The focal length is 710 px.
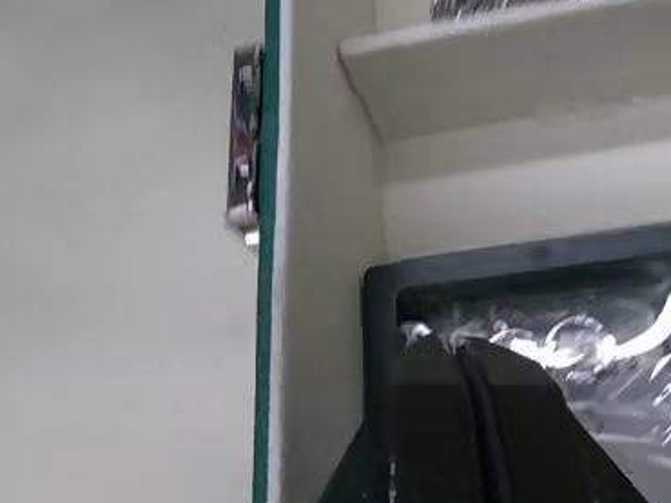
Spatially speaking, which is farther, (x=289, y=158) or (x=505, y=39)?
(x=505, y=39)

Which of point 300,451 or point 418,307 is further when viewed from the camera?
point 418,307

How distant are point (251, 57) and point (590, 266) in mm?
68

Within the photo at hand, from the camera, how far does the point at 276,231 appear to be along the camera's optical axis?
0.10 meters

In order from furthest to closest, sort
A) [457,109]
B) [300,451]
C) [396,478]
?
[457,109] → [300,451] → [396,478]

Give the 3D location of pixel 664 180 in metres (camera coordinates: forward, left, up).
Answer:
(0.140, -0.067, 0.014)

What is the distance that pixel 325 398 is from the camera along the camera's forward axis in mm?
105

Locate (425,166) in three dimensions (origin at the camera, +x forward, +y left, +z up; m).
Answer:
(0.159, -0.020, 0.019)

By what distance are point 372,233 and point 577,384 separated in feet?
0.17

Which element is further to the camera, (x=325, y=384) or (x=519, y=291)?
(x=519, y=291)

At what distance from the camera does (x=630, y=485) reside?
6.4 cm

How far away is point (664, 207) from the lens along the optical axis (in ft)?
0.45

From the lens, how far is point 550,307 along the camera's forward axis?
12.8cm

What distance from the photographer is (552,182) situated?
149 mm

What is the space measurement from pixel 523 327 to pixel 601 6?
0.06m

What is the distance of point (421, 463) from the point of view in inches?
2.59

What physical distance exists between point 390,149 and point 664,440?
85 millimetres

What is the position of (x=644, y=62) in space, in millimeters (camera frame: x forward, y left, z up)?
(138, -61, 37)

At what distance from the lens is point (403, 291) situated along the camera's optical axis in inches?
5.09

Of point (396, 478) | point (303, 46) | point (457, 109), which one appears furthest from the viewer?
point (457, 109)

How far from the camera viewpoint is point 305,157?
11.3 centimetres

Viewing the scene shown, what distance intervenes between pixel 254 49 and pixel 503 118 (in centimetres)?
6.0

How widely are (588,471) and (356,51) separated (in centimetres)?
9.5
